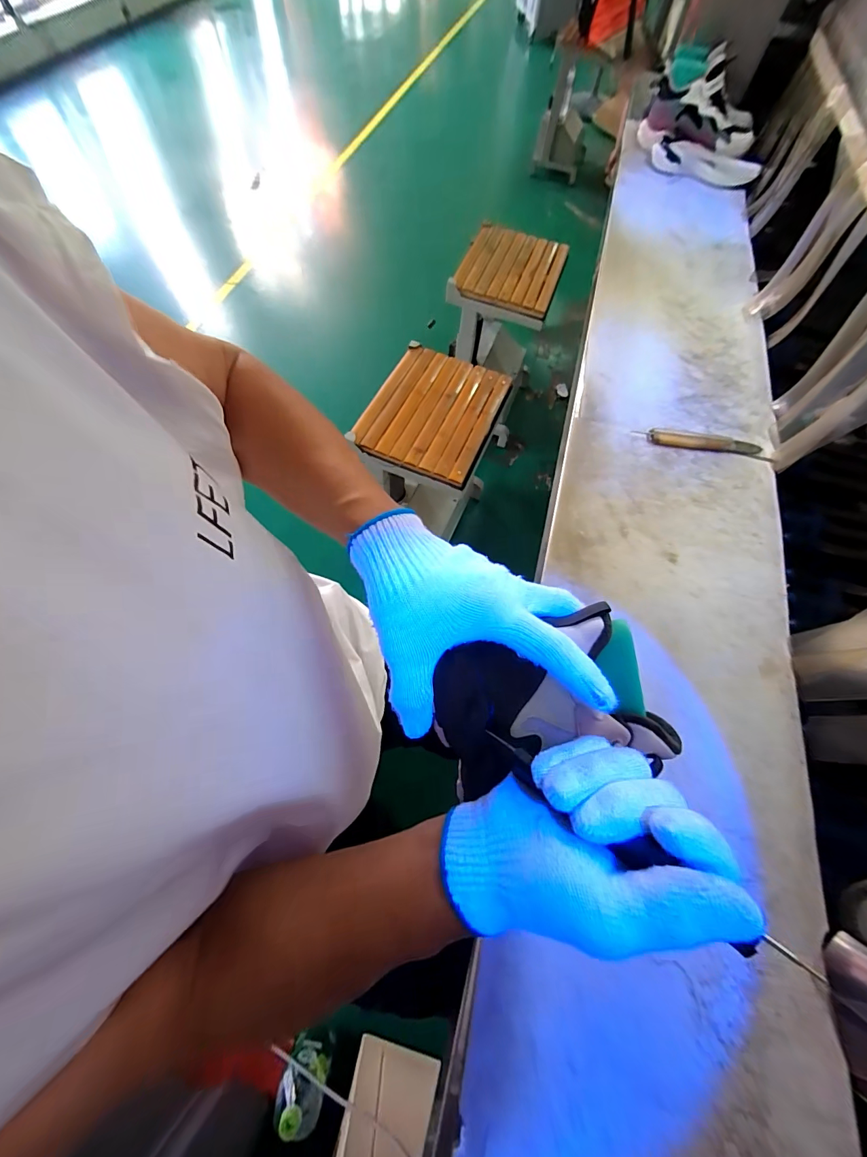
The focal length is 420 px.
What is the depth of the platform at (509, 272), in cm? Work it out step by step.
Edges: (464, 254), (557, 286)
Physical size across the view ≈ 29.4 cm
Apparent size = √((557 - 464)² + (286 - 254)²) = 98 px
Distance = focal length · physical size / apparent size = 420 · 29.4 / 98 = 126.0 cm
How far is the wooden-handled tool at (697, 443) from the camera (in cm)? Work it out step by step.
Edges: (645, 436), (763, 449)
Physical size across the view ≈ 17.6 cm
Apparent size = √((763 - 645)² + (449 - 436)²) = 119 px
Distance = focal length · physical size / apparent size = 420 · 17.6 / 119 = 62.1 cm
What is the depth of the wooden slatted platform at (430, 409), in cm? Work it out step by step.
Edges: (376, 392), (490, 436)
Physical size across the view ≈ 29.0 cm
Apparent size = √((490 - 376)² + (436 - 392)²) = 122 px
Distance = focal length · physical size / apparent size = 420 · 29.0 / 122 = 99.8 cm
